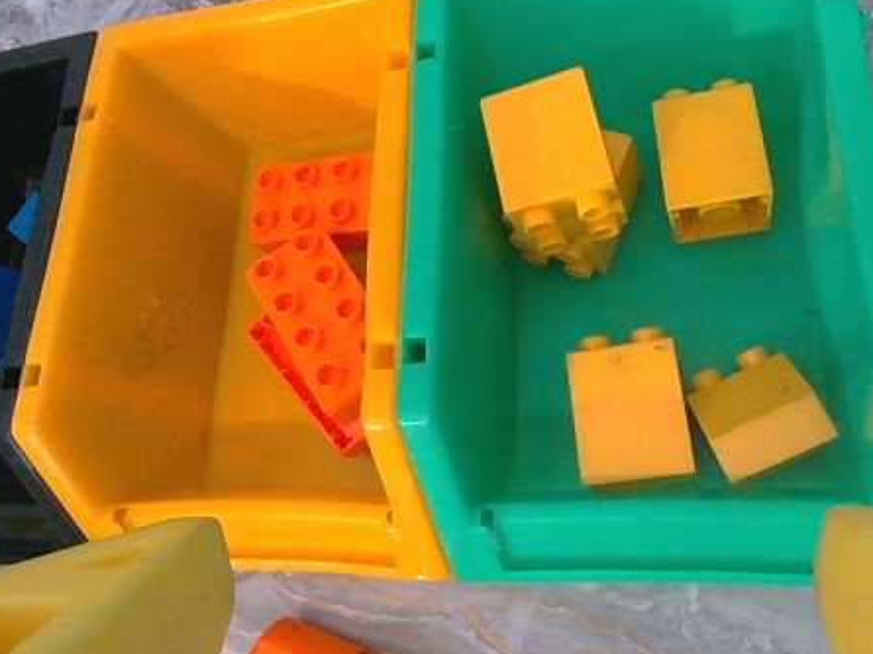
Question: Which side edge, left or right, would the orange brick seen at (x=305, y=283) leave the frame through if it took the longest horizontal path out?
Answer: right

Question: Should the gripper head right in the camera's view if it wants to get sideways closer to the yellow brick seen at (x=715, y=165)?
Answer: yes

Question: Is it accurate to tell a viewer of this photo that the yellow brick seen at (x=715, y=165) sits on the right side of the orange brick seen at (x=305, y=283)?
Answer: yes

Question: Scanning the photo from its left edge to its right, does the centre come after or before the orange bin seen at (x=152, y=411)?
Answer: after

